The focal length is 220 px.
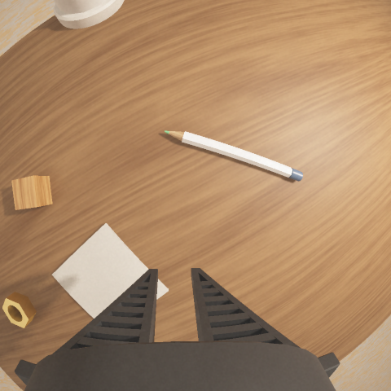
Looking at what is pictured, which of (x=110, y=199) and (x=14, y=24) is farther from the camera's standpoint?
(x=14, y=24)

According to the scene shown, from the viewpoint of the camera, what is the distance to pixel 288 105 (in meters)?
0.209

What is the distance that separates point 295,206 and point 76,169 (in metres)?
0.225

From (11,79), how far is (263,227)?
0.342 metres

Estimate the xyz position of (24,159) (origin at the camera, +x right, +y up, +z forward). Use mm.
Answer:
(-183, 39, 185)

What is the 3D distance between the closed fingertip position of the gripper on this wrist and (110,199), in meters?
0.116

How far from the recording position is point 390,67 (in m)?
0.225

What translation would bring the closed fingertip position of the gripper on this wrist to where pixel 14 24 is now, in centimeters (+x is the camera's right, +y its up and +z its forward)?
(-108.0, 110.9, 60.5)

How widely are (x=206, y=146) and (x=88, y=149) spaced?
11.3 cm

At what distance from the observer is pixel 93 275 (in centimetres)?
19.6

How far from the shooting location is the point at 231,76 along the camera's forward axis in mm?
201

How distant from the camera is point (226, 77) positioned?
0.660 ft

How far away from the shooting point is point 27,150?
7.27 inches

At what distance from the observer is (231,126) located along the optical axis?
204mm

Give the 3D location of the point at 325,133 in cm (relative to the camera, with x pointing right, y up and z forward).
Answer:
(15.0, 7.0, 21.5)

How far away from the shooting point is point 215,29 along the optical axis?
196mm

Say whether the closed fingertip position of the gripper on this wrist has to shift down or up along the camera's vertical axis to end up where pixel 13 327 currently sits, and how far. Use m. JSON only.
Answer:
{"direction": "down", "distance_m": 0.146}

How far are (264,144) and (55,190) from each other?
215 millimetres

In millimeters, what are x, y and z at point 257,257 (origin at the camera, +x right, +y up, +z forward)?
(65, -63, 215)

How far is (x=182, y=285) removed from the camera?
21.0cm

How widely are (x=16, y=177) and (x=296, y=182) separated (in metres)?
0.306

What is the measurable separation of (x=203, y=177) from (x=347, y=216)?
18.5cm
